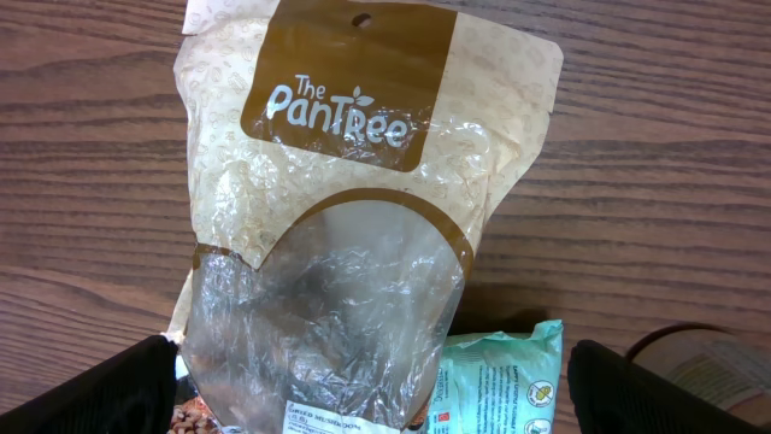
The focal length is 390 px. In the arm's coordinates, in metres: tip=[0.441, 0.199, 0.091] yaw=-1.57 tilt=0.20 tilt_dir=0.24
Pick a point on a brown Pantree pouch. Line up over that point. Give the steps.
Brown Pantree pouch: pixel (368, 104)
Going straight down, the gripper lands at: (389, 274)
Offset right in the image ≈ -0.009 m
Offset up in the image ≈ 0.062 m
Image right, in the arm's axes = (cos(yaw), sin(yaw)) = (cos(-1.57), sin(-1.57)) = (0.001, -1.000)
Image up, in the arm's axes = (-sin(yaw), cos(yaw)) = (1.000, 0.001)
Move = offset right * image right + offset up * image up = -0.009 * (0.001, -1.000) + 0.062 * (1.000, 0.001) = (0.062, 0.009) m
Goal = tip + move = (0.441, 0.199) + (0.062, 0.009) = (0.503, 0.208) m
Distance to move = sqrt(0.062^2 + 0.009^2) = 0.063 m
Lined up before the move (within 0.02 m)? 0.063 >= 0.02, so no
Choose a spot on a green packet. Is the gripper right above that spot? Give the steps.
Green packet: pixel (494, 396)
Going straight down, the gripper lands at: (389, 274)
Offset right in the image ≈ 0.048 m
Offset up in the image ≈ -0.063 m
Image right, in the arm's axes = (cos(yaw), sin(yaw)) = (cos(-1.57), sin(-1.57)) = (0.001, -1.000)
Image up, in the arm's axes = (-sin(yaw), cos(yaw)) = (1.000, 0.001)
Move = offset right * image right + offset up * image up = 0.048 * (0.001, -1.000) + (-0.063) * (1.000, 0.001) = (-0.063, -0.048) m
Goal = tip + move = (0.441, 0.199) + (-0.063, -0.048) = (0.378, 0.151) m
Distance to move = sqrt((-0.063)^2 + (-0.048)^2) = 0.079 m
Lined up (within 0.02 m)? 0.079 >= 0.02, so no
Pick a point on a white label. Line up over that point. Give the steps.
White label: pixel (298, 414)
Going straight down, the gripper lands at: (389, 274)
Offset right in the image ≈ -0.038 m
Offset up in the image ≈ -0.064 m
Image right, in the arm's axes = (cos(yaw), sin(yaw)) = (cos(-1.57), sin(-1.57)) = (0.001, -1.000)
Image up, in the arm's axes = (-sin(yaw), cos(yaw)) = (1.000, 0.001)
Move = offset right * image right + offset up * image up = -0.038 * (0.001, -1.000) + (-0.064) * (1.000, 0.001) = (-0.064, 0.038) m
Goal = tip + move = (0.441, 0.199) + (-0.064, 0.038) = (0.377, 0.237) m
Distance to move = sqrt((-0.064)^2 + 0.038^2) = 0.074 m
Lined up before the move (within 0.02 m)? 0.074 >= 0.02, so no
